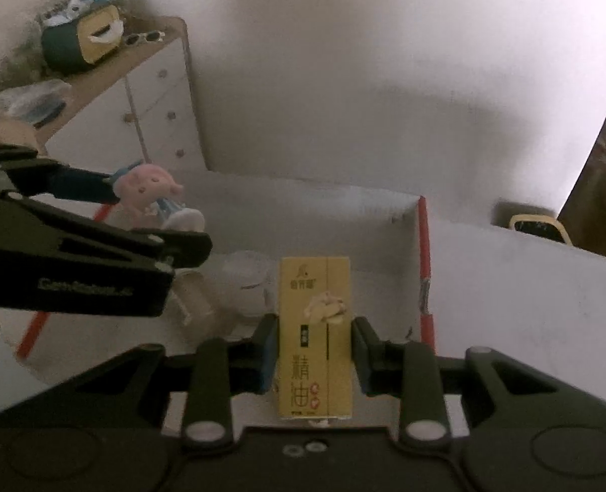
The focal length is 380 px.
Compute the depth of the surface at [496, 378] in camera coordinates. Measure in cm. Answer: Depth: 7.7 cm.
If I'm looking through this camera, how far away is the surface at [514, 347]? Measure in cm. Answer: It's about 30.3 cm away.
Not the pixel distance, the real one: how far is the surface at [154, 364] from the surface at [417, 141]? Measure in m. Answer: Just about 1.076 m.
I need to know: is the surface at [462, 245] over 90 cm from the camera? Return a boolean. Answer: false
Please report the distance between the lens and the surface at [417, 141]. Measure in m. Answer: 1.037 m.
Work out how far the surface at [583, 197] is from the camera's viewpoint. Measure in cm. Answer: Looks like 160.7 cm.
